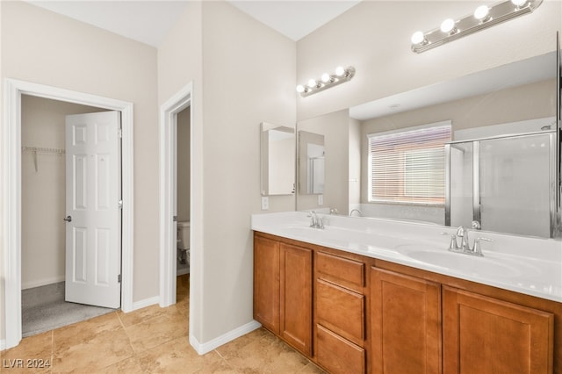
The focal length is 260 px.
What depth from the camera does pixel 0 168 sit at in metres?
1.95

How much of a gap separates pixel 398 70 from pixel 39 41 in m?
2.87

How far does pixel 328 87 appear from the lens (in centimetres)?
225

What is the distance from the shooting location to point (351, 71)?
2.09 meters

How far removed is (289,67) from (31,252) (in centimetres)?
336

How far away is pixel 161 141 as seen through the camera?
263 cm

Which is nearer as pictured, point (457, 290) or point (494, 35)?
point (457, 290)

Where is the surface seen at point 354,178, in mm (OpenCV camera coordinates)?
(606, -69, 2115)

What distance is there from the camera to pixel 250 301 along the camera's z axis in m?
2.24

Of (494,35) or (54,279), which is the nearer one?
(494,35)

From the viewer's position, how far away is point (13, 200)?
1979 mm

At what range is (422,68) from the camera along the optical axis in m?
1.70

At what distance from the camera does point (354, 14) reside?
6.79ft

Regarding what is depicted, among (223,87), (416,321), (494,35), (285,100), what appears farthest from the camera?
(285,100)

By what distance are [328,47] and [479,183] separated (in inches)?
63.9

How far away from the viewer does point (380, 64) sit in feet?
6.30

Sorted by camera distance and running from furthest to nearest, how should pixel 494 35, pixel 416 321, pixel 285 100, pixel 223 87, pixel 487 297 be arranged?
pixel 285 100, pixel 223 87, pixel 494 35, pixel 416 321, pixel 487 297

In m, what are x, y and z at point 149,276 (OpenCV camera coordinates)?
(-1.39, 0.95, 2.71)

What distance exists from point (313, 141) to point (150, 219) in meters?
1.88

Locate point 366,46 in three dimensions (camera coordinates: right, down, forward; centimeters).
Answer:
(67, -110, 200)

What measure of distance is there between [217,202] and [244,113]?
2.58 feet

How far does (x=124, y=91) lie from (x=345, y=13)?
7.20ft

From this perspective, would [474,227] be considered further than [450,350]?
Yes
